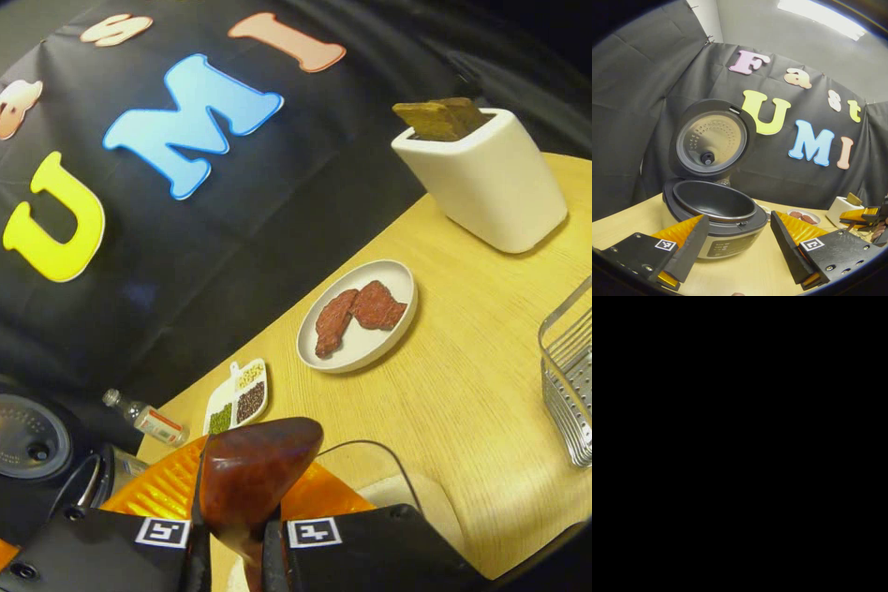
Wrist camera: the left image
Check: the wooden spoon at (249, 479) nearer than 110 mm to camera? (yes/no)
yes

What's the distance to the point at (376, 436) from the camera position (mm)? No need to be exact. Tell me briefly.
Somewhere near 275 mm.

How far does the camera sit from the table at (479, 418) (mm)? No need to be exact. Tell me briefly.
It's 211 mm away.

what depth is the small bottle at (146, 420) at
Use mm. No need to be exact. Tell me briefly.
506 mm or so.

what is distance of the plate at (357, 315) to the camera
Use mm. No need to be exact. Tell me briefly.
The camera is 451 mm from the plate at (357, 315).

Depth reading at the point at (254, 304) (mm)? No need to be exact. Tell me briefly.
Close to 721 mm.

